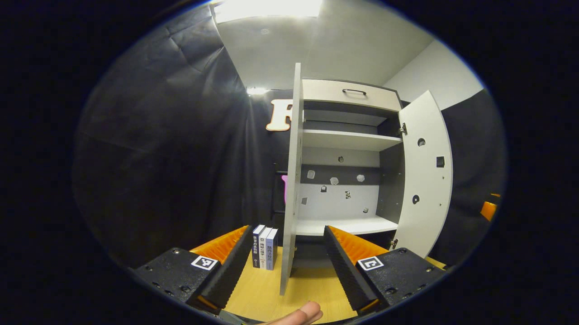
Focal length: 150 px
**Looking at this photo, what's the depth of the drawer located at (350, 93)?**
546 mm.

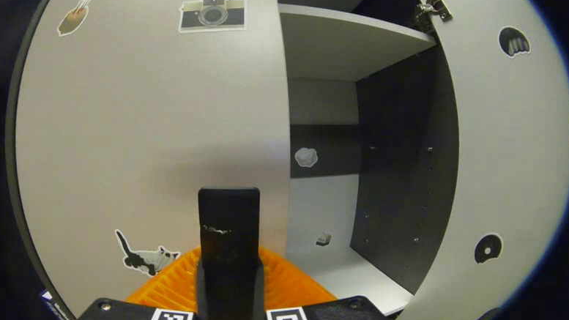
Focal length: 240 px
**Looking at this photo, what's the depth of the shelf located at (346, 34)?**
255 mm.

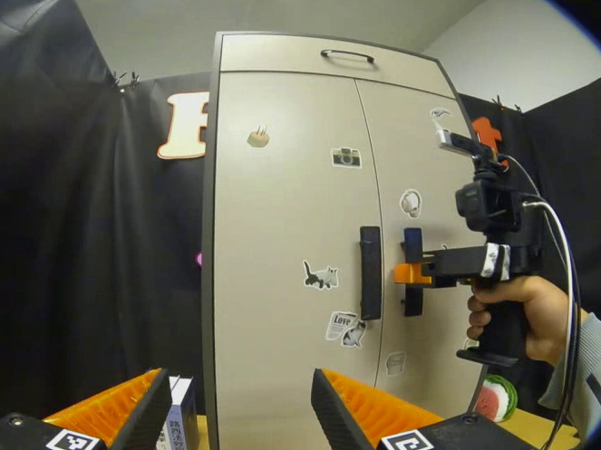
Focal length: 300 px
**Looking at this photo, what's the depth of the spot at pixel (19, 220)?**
396 mm.

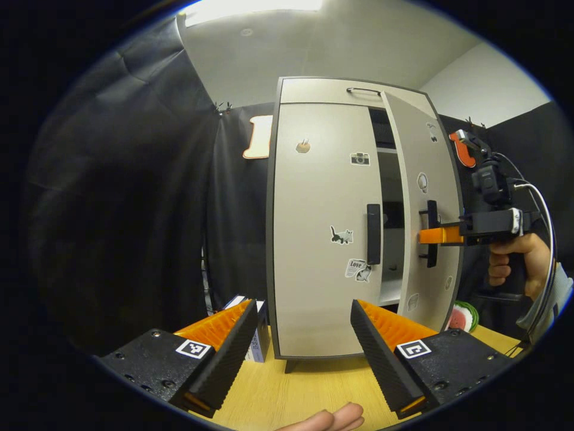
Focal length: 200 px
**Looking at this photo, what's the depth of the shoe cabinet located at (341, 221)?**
408 mm.

